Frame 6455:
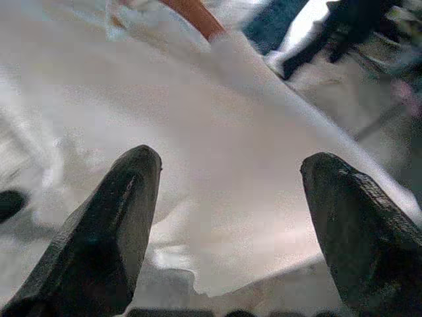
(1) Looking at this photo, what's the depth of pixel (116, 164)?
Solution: The scene depth at pixel (116, 164) is 8.0 cm.
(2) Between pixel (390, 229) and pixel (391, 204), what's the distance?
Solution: The straight-line distance between pixel (390, 229) and pixel (391, 204) is 0.8 cm.
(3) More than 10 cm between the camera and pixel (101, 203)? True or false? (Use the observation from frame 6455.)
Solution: false
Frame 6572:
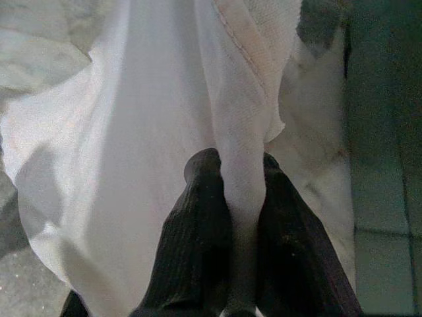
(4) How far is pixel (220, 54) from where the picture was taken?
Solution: From where the picture was taken, pixel (220, 54) is about 6.9 cm away.
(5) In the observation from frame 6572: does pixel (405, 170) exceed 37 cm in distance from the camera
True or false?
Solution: true
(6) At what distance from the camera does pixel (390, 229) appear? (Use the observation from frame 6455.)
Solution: Pixel (390, 229) has a depth from the camera of 6.0 cm.
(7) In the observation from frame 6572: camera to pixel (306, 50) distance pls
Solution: The distance from the camera to pixel (306, 50) is 84.9 cm.
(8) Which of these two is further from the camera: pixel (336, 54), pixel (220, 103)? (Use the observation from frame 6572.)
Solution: Given pixel (336, 54) and pixel (220, 103), the farther one from the lens is pixel (336, 54).
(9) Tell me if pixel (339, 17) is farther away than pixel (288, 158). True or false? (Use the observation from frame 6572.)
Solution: true
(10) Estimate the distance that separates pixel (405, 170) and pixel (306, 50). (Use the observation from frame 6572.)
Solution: Pixel (405, 170) and pixel (306, 50) are 47.4 cm apart.
